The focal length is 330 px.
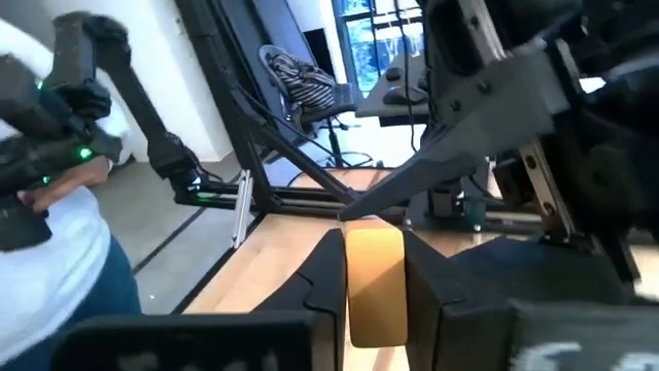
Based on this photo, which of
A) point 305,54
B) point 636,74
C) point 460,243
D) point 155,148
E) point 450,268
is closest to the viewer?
point 450,268

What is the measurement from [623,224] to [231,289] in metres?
0.53

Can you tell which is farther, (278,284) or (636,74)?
(278,284)

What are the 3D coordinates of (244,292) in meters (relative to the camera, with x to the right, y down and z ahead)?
(-0.147, 0.170, 0.534)

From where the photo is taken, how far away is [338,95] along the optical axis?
1960 mm

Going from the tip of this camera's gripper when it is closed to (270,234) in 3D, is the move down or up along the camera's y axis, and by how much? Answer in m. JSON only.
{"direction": "down", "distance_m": 0.076}

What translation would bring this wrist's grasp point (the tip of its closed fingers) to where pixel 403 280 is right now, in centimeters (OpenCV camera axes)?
(0.6, 0.5, -2.6)

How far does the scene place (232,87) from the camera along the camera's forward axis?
573 millimetres

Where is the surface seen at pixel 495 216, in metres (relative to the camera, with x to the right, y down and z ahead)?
(0.258, 0.050, 0.538)

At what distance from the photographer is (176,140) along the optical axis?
810 millimetres

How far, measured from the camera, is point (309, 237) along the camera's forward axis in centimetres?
61.7

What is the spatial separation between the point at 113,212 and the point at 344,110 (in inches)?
88.44

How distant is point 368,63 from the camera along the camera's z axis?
3.59 metres

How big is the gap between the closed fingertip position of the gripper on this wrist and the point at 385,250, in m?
0.02

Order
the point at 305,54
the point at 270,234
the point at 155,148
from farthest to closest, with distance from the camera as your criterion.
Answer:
1. the point at 305,54
2. the point at 155,148
3. the point at 270,234

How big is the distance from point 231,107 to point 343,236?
0.55 metres

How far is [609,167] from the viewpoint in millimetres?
114

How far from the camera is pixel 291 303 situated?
62 mm

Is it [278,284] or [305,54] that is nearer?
[278,284]

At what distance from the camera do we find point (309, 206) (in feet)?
2.22

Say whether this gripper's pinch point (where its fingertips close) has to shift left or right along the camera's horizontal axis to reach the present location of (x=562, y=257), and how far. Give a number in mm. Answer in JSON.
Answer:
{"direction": "right", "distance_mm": 82}

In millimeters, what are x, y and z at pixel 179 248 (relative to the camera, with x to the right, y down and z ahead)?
(-1012, 405, 2146)

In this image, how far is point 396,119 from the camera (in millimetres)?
904

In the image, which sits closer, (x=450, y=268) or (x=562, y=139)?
(x=450, y=268)

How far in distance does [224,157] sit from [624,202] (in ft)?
11.42

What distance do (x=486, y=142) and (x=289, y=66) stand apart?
1.83m

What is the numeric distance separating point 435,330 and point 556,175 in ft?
0.34
